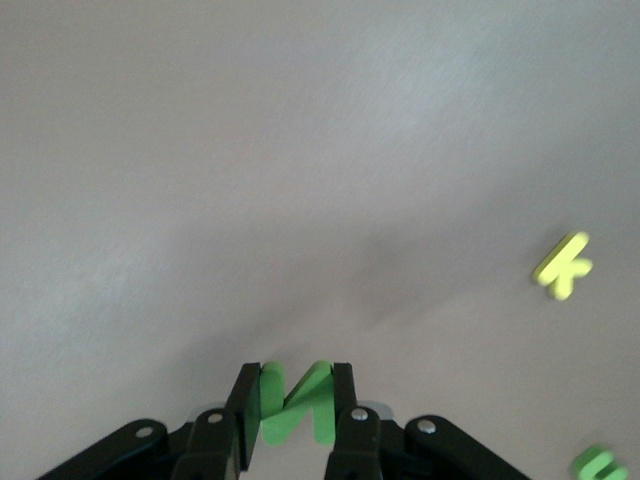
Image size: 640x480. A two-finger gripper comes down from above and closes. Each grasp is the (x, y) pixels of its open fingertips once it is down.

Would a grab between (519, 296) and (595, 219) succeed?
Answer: Yes

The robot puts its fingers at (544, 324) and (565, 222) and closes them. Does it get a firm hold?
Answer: No

